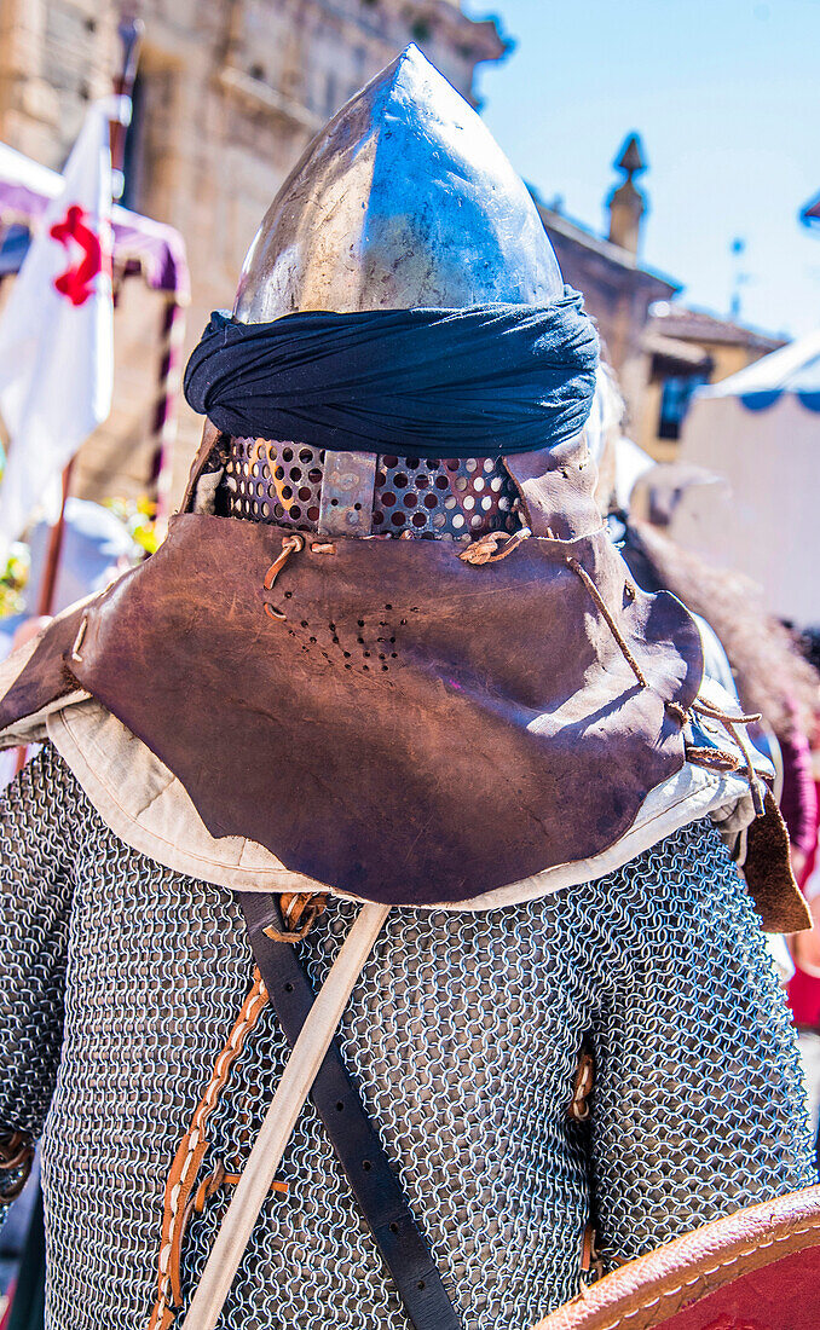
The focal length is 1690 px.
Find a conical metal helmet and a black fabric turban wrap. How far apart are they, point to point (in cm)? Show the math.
Conical metal helmet: at (399, 210), depth ≈ 108.2 cm
Black fabric turban wrap: at (400, 380), depth ≈ 103.8 cm
Difference in the image plane ≈ 11.6 cm
Depth difference = 108.2 - 103.8 = 4.4 cm
Total distance = sqrt(difference in the image plane^2 + depth difference^2) = sqrt(11.6^2 + 4.4^2) = 12.4 cm
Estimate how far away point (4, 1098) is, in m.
1.185
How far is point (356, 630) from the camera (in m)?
1.050
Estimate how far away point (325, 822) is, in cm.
104.6
